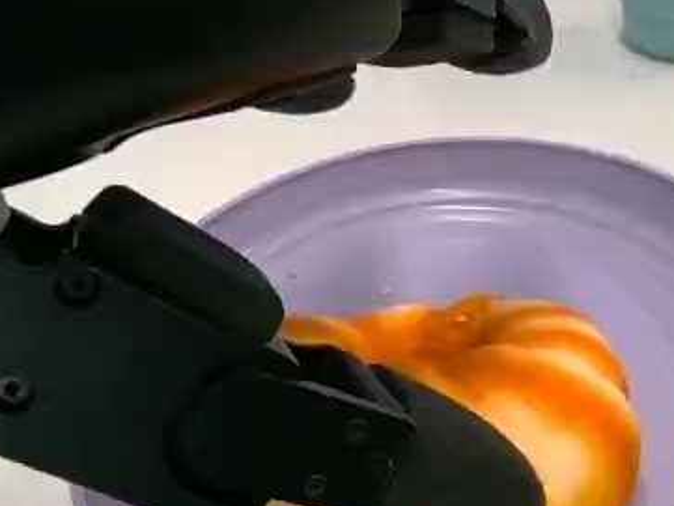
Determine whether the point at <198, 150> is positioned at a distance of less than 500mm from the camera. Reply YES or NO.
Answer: YES.
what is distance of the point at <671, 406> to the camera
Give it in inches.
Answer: 7.6in.
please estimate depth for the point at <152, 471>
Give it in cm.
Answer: 9.2cm.
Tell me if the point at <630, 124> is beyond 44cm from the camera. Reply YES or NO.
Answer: NO.
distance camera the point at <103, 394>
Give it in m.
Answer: 0.088m.
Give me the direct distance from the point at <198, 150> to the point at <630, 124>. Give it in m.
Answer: 0.195m.
